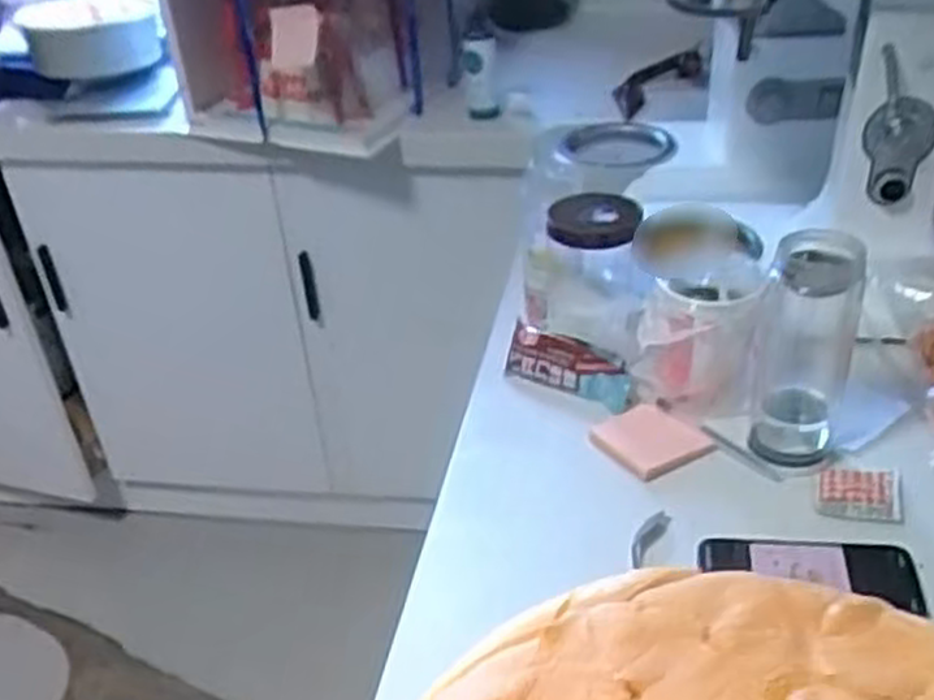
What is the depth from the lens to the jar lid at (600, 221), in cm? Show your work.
Edges: (545, 217), (643, 217)
True size parallel to the image plane ~ 8.6 cm
Size in the image = 643 - 545 = 98 px
Focal length ~ 1010 px
Depth = focal length * true size / size in the image = 1010 * 8.6 / 98 = 88.6 cm
